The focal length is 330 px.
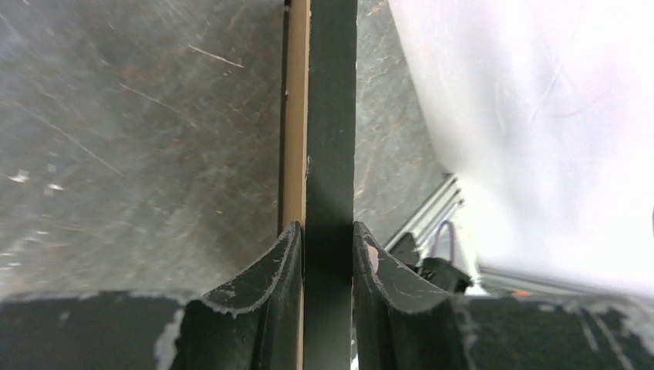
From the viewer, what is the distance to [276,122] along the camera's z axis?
0.460m

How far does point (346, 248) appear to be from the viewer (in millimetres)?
139

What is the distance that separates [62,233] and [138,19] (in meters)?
0.227

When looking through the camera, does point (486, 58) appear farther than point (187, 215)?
Yes

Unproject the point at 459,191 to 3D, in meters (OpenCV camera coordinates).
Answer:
(0.299, 0.013, 0.784)

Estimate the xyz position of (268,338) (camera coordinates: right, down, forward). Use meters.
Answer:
(-0.012, 0.028, 0.062)

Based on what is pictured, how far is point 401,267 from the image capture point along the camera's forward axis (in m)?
0.092

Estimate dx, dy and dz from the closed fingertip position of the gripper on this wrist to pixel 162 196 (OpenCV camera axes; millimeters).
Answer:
(-185, -7, 216)

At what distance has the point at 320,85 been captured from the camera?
0.456ft

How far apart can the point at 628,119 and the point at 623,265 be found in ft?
0.980

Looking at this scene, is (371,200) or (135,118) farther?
(371,200)

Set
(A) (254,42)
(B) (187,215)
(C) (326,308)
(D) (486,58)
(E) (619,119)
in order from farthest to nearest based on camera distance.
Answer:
(D) (486,58), (E) (619,119), (A) (254,42), (B) (187,215), (C) (326,308)

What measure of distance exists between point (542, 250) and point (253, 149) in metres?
0.660

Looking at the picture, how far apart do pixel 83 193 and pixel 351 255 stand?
0.306m

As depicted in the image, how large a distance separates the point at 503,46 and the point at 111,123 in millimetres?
591

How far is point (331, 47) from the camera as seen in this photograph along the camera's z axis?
0.462 feet

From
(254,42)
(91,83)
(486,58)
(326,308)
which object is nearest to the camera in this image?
(326,308)

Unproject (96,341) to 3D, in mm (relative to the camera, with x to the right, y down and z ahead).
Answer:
(-22, 15, 31)

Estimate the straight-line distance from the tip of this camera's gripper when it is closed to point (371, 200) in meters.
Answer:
0.444

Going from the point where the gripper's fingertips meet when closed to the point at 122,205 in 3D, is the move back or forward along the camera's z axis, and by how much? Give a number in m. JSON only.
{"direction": "forward", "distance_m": 0.190}

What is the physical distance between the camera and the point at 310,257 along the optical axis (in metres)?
0.134

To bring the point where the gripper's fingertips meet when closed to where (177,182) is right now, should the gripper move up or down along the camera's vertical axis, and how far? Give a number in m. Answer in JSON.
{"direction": "up", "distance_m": 0.023}

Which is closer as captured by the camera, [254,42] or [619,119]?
[254,42]

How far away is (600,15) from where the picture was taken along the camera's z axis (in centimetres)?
46.9

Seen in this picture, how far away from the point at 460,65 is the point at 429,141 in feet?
0.523

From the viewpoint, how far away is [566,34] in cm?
50.3

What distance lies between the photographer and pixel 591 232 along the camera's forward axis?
0.634 metres
